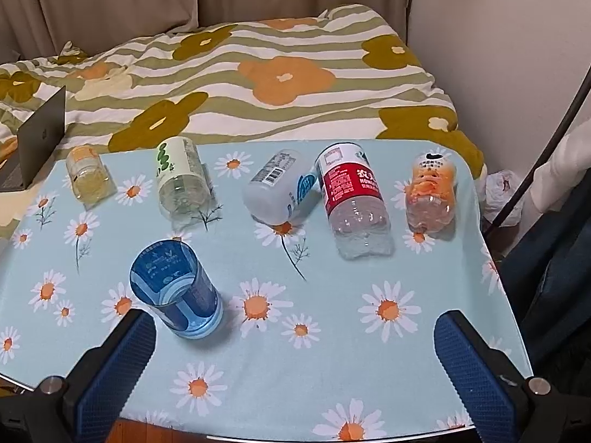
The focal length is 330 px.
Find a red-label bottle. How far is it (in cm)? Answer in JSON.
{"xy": [354, 197], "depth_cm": 33.9}
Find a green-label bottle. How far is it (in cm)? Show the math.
Pixel: (181, 184)
Opposite edges: (157, 188), (206, 173)
Size in the image = √((206 − 157)² + (188 − 173)²) = 51 px
Real size ≈ 6.1 cm
Distance from the camera = focal length × real size / size in the image = 330 × 6.1 / 51 = 39.5 cm
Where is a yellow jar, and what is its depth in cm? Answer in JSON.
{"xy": [89, 178], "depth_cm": 40.9}
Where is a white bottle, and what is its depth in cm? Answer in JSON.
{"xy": [283, 192], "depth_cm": 35.8}
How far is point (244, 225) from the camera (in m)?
0.397
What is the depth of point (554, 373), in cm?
26.7
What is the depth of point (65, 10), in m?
1.182
